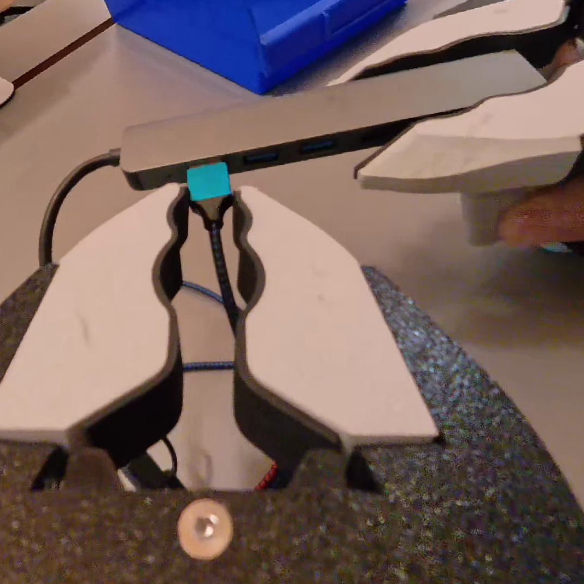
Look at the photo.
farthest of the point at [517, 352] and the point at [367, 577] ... point at [517, 352]
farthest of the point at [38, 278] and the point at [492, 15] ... point at [492, 15]
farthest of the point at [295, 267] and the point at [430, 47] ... point at [430, 47]
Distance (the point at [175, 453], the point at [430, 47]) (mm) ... 192
